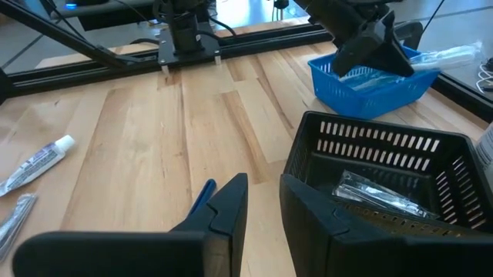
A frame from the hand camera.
<question>The blue bin @ <363, 104>: left or right of the hand?</question>
<answer>Right</answer>
<question>The gripper needs to line up with the black slatted bin @ <420, 161>; what side-to-side move does that take?</question>
<answer>Right 17.5 cm</answer>
<question>Would a 9.6 cm advance of the TCP along its approach vector fall short of the black slatted bin @ <420, 161>? (Y/N)</question>
<answer>Y</answer>
